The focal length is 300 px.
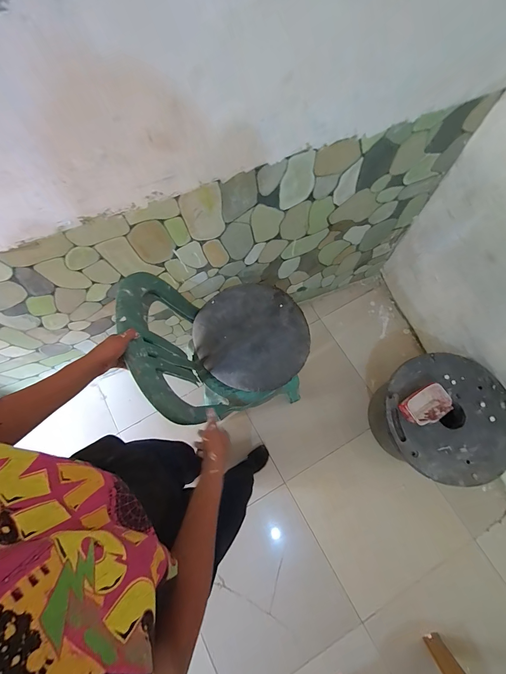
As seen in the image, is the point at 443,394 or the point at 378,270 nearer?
the point at 443,394

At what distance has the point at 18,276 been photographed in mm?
769

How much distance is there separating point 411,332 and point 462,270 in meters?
0.472

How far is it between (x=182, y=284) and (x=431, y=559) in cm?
151.1

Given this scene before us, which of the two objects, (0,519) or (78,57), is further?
(78,57)

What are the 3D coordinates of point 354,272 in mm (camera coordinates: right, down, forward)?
(550, -354, 1617)

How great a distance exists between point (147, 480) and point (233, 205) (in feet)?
2.349

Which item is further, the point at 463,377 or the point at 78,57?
the point at 463,377

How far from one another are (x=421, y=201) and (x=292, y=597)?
5.648ft

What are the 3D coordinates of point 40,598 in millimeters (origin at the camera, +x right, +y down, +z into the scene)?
(-144, 178, 202)

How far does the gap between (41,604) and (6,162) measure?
65.3 cm

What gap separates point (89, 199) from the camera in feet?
2.149

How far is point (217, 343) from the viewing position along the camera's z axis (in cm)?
100.9

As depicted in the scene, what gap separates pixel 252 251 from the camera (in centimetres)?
107.9

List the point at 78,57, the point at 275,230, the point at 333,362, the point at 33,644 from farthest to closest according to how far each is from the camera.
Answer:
the point at 333,362 → the point at 275,230 → the point at 78,57 → the point at 33,644

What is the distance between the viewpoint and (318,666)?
118.6 centimetres

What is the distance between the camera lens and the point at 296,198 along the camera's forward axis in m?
0.917

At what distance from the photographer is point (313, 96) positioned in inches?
24.93

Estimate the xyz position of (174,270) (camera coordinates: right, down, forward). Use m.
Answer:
(-0.263, -0.225, 1.001)

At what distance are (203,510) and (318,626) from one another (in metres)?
1.212

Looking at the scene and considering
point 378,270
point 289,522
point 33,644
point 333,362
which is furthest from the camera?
point 378,270

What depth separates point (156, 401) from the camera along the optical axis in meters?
0.651

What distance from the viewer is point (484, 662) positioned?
1076 mm
